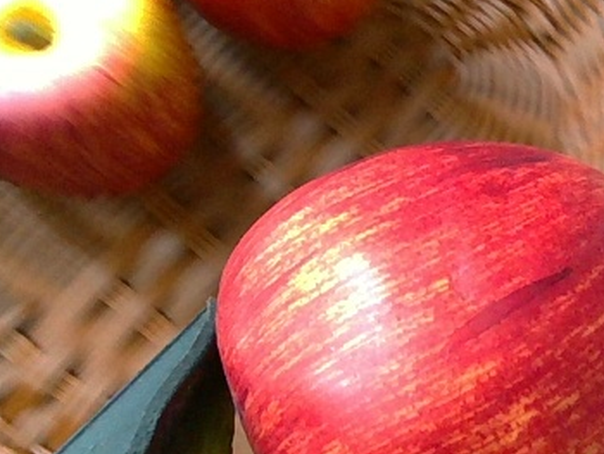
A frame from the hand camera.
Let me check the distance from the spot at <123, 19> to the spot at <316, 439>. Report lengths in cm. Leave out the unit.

13.5

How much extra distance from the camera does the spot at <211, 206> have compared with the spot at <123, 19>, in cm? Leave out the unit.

4.4

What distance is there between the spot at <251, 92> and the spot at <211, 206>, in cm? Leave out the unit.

4.0

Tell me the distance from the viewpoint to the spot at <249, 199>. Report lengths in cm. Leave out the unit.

22.0

